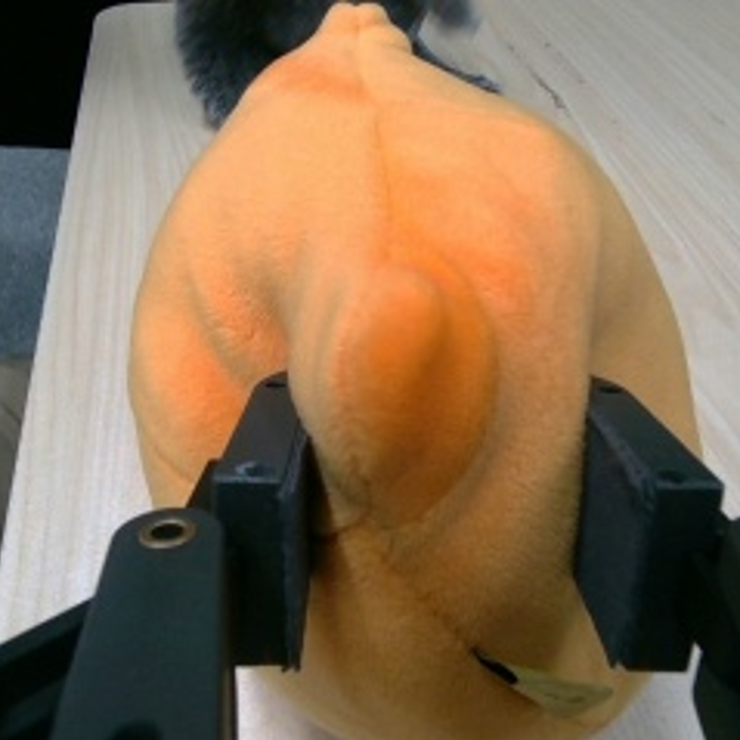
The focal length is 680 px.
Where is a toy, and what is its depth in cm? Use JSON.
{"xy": [394, 233], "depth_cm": 8.5}
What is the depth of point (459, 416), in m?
0.081
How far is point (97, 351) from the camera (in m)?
0.245
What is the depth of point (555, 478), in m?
0.084
